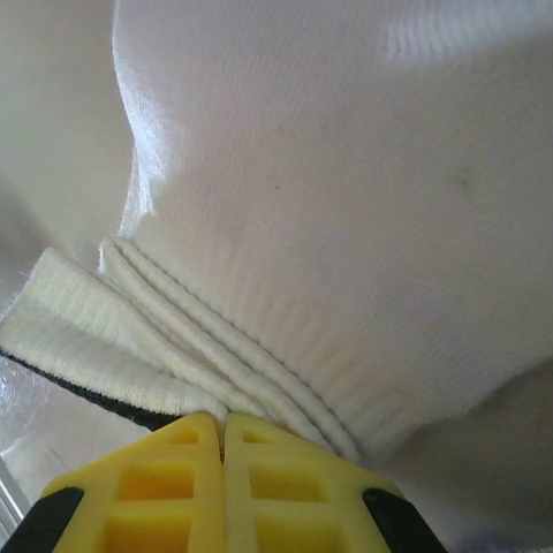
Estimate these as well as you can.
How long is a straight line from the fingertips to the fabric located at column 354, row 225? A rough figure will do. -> roughly 5 cm
